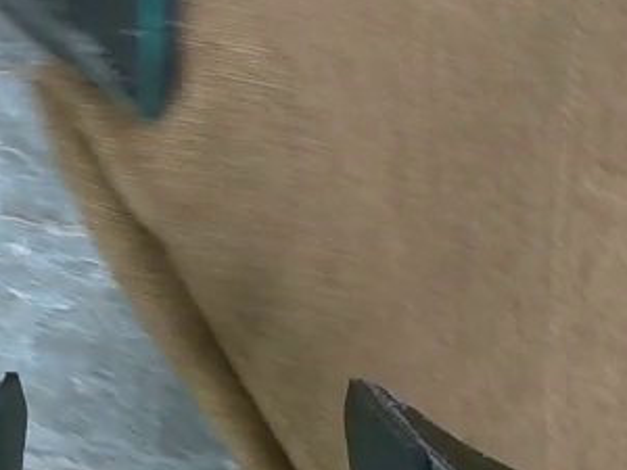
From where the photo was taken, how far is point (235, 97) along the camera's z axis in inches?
8.31

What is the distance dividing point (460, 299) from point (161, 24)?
116mm

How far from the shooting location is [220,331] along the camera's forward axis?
0.207 meters

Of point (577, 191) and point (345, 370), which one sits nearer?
point (345, 370)

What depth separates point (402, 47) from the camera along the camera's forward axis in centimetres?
22.6

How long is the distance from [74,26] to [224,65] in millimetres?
76

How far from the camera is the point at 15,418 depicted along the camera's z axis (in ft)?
0.455

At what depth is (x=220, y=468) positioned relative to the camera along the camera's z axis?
0.205m

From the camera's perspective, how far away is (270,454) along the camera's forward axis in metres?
0.209

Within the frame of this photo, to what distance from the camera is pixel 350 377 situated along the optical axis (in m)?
0.217

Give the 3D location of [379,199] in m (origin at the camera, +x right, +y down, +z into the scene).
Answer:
(0.017, -0.009, 0.222)

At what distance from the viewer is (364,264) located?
22.0 centimetres

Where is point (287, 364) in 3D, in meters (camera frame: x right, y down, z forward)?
(-0.007, 0.034, 0.212)

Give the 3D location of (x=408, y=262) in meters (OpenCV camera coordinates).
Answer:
(0.025, 0.008, 0.224)

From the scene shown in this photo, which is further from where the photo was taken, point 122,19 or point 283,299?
point 283,299

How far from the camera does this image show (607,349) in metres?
0.242

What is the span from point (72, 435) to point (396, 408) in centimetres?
9.8

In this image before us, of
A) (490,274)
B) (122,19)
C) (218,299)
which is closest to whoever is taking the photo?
(122,19)

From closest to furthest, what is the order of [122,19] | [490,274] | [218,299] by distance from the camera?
1. [122,19]
2. [218,299]
3. [490,274]

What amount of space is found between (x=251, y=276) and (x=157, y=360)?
0.106 ft

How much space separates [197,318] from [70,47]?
0.279 ft

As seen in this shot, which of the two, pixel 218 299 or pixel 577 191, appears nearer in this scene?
pixel 218 299
